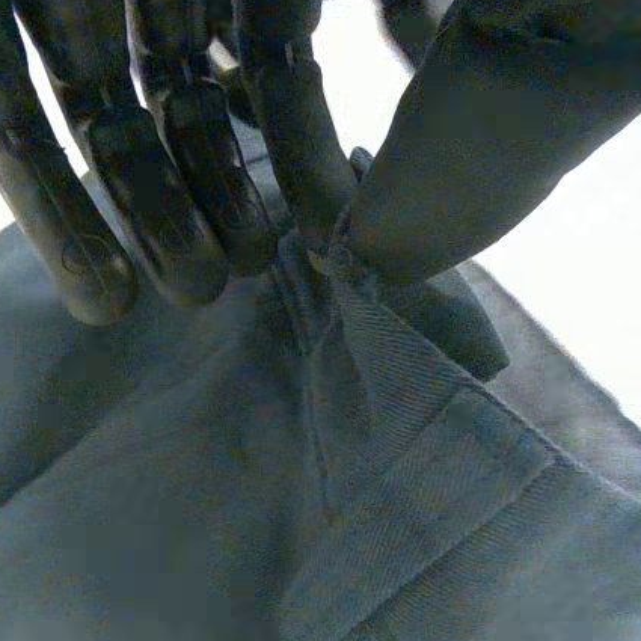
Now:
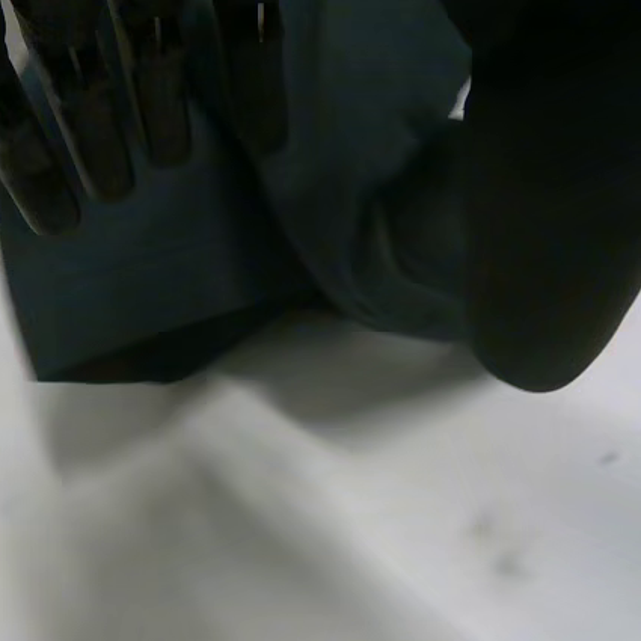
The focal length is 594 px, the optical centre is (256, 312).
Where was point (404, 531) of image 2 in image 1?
out of view
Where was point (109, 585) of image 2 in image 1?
out of view
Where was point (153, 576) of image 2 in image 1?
out of view
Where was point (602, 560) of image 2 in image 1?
out of view
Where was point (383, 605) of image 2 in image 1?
out of view
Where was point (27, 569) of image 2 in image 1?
out of view
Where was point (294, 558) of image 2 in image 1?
out of view
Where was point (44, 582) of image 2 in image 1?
out of view
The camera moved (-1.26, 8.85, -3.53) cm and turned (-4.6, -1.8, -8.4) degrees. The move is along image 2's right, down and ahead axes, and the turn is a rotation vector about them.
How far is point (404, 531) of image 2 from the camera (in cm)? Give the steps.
Same point in image 1: out of view, so can't triangulate
Depth by eye ≈ 27.9 cm
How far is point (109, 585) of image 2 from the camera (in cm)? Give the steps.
Same point in image 1: out of view, so can't triangulate
Depth by eye ≈ 29.0 cm
